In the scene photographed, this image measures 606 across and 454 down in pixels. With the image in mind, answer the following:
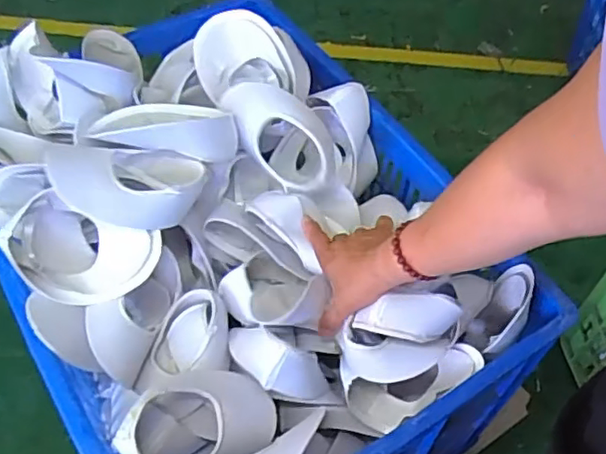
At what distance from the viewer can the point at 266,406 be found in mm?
600

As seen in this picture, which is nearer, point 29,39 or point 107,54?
point 29,39

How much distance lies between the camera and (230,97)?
0.702 metres

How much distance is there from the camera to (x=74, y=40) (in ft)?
4.893

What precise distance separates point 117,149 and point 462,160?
2.798ft

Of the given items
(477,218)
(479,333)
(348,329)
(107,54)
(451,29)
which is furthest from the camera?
(451,29)

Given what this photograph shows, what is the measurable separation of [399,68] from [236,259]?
0.909 metres

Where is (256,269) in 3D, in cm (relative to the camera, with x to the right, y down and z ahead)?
(-5.3, 5.1, 70.6)

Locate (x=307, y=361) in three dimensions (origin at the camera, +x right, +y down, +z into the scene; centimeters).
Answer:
(0.5, 13.3, 58.9)

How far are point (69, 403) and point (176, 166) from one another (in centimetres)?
27.4

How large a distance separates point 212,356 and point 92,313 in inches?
4.99

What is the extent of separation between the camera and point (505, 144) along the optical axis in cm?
40.5

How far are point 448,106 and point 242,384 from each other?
0.921 metres

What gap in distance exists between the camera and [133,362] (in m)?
0.617

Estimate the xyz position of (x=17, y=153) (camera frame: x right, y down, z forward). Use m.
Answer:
(-0.324, -0.083, 0.716)

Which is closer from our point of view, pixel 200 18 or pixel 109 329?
pixel 109 329

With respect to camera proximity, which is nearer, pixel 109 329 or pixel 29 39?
pixel 109 329

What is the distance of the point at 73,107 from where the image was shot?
2.333 feet

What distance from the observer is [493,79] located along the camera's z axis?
1.452 meters

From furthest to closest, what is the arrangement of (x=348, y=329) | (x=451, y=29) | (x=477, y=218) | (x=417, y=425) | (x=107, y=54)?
(x=451, y=29)
(x=107, y=54)
(x=348, y=329)
(x=417, y=425)
(x=477, y=218)

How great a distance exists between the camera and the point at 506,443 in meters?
0.915

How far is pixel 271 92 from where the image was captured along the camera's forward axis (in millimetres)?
695

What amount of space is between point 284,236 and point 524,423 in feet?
1.784
